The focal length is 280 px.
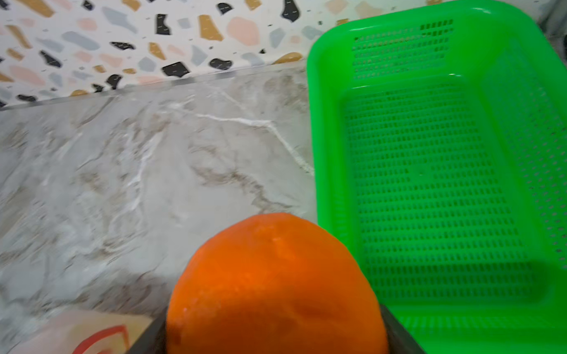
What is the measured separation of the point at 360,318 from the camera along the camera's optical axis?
79mm

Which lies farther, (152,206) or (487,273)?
(152,206)

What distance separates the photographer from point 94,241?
0.433m

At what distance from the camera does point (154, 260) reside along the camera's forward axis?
1.319 feet

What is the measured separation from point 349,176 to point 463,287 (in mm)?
170

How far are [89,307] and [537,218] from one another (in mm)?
573

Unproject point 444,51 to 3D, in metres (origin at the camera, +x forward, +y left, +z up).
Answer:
(0.401, -0.233, 0.171)

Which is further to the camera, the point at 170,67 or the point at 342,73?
the point at 170,67

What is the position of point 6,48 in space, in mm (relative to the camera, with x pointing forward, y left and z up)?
(513, 545, 236)

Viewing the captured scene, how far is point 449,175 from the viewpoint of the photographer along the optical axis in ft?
1.197

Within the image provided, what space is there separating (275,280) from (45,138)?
2.275ft

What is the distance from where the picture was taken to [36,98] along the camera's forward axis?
63.1 cm

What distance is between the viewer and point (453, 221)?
34.3 centimetres

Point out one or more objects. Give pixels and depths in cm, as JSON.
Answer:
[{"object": "green perforated basket", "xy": [485, 181], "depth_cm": 35.4}]

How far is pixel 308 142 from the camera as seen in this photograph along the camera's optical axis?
0.431 metres

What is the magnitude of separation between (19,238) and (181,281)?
57.0cm

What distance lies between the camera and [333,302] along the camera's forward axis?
0.078 m

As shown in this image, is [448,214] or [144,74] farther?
[144,74]
